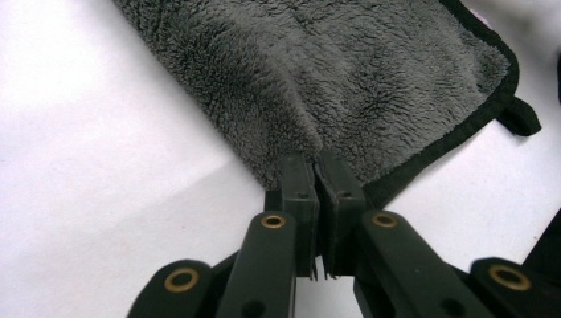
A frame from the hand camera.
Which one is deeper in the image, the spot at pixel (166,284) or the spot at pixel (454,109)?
The spot at pixel (454,109).

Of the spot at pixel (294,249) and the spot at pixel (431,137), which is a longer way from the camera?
The spot at pixel (431,137).

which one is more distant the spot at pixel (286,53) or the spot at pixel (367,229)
The spot at pixel (286,53).

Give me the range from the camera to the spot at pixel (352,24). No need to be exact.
0.20 meters.

